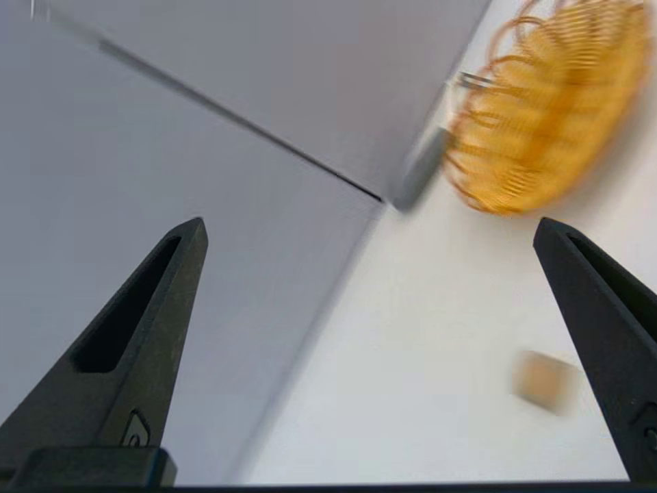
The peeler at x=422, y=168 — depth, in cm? The depth is 42.2cm.
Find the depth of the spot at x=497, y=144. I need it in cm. About 36.1cm.
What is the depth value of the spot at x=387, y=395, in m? Depth: 0.396m.
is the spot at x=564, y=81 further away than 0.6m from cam no
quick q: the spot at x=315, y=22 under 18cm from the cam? no
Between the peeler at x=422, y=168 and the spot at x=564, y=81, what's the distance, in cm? Estimated: 13.7cm.
